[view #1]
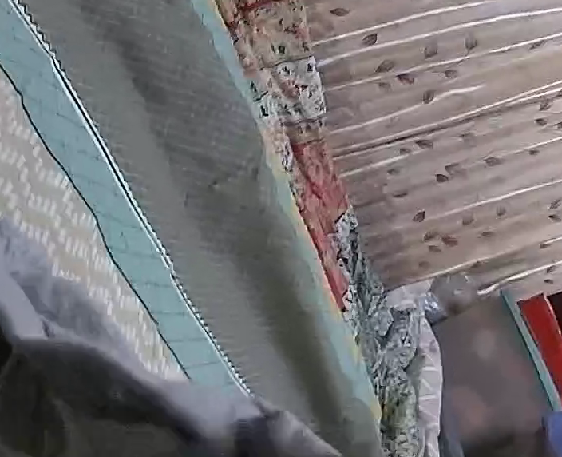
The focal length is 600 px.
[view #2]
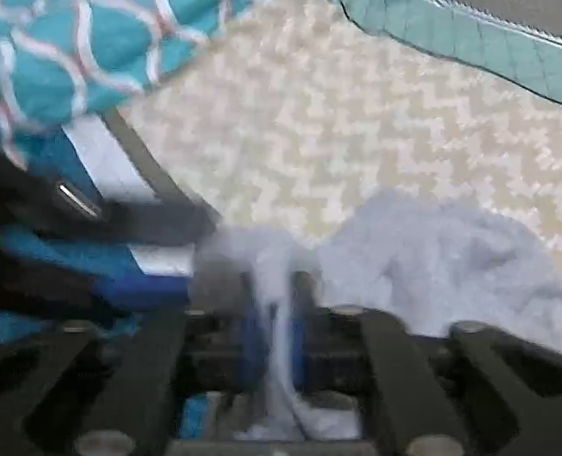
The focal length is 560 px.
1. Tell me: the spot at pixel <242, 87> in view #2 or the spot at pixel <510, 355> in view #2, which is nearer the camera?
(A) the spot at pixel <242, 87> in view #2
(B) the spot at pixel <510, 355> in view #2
(B) the spot at pixel <510, 355> in view #2
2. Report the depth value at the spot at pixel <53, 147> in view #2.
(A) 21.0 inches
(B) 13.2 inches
(A) 21.0 inches
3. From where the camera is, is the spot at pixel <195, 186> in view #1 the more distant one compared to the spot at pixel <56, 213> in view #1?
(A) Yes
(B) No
(A) Yes
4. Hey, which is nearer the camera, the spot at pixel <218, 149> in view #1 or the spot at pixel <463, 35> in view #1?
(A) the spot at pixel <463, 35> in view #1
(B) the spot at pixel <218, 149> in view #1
(B) the spot at pixel <218, 149> in view #1
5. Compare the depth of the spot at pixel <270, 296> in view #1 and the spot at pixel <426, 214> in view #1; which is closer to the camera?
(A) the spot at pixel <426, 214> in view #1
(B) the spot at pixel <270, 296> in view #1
(B) the spot at pixel <270, 296> in view #1
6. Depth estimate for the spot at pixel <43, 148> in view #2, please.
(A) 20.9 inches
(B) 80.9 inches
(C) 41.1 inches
(A) 20.9 inches
